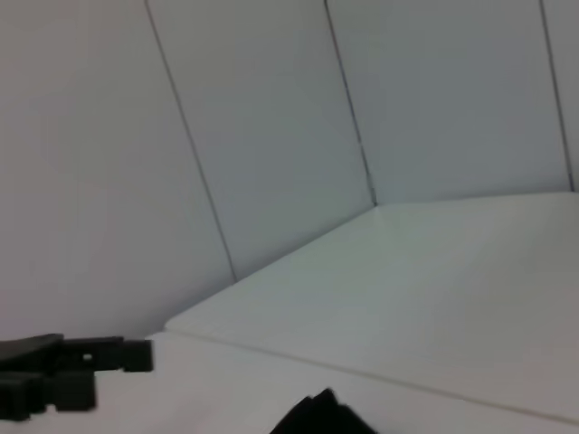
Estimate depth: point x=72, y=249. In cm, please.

80.2 cm

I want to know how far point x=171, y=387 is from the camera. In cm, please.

62.7 cm

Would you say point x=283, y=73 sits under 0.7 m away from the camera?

no

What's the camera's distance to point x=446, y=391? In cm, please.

47.7 cm

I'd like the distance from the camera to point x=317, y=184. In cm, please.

109.3 cm

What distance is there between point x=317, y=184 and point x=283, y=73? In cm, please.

22.4 cm

